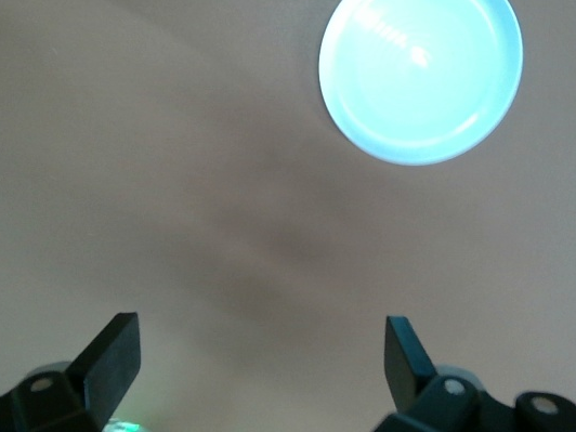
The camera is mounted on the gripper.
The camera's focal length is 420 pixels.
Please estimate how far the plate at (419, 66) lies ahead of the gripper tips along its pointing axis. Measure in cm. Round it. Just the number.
26
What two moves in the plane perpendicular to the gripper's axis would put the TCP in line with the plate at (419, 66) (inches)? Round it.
right 5; up 5
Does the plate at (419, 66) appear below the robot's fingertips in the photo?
no
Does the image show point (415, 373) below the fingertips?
yes
